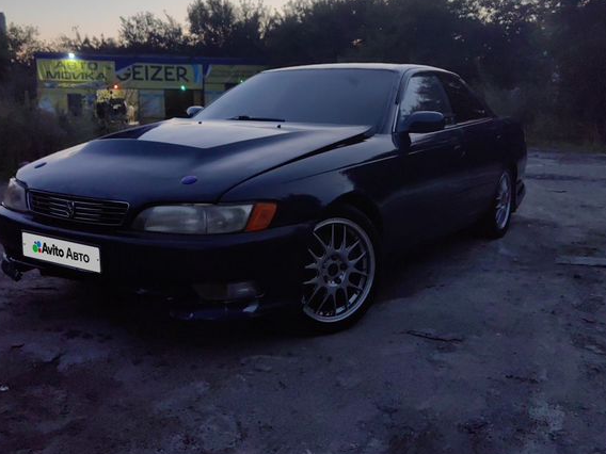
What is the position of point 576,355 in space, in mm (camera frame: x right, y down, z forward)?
(1335, 628, 3081)

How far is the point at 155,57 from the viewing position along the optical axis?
32.1m

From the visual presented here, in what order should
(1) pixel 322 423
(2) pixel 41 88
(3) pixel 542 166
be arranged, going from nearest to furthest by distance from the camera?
(1) pixel 322 423 < (3) pixel 542 166 < (2) pixel 41 88

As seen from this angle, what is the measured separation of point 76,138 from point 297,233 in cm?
904

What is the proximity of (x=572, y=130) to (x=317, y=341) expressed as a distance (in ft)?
51.3

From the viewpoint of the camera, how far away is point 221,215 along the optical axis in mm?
2752

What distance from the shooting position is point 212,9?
42.1 metres

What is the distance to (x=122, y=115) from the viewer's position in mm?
14124

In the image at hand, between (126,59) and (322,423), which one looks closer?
(322,423)

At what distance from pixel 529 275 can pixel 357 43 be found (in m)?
28.9

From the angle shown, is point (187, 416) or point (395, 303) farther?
point (395, 303)

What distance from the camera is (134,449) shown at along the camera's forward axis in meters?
2.19

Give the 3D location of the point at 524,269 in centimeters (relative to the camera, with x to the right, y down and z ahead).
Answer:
(161, 31, 456)

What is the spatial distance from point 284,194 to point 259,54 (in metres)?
38.6

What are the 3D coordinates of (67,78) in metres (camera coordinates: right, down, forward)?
(-12.25, -7.76, 31.46)

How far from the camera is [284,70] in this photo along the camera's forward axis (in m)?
4.65

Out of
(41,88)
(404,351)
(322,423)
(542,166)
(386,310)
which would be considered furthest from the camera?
(41,88)

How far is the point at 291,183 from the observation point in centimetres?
297

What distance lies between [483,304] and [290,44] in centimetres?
3298

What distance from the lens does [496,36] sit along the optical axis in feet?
82.8

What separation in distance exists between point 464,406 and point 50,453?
5.28 ft

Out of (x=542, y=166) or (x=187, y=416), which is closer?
(x=187, y=416)

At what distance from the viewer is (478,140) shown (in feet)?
15.9
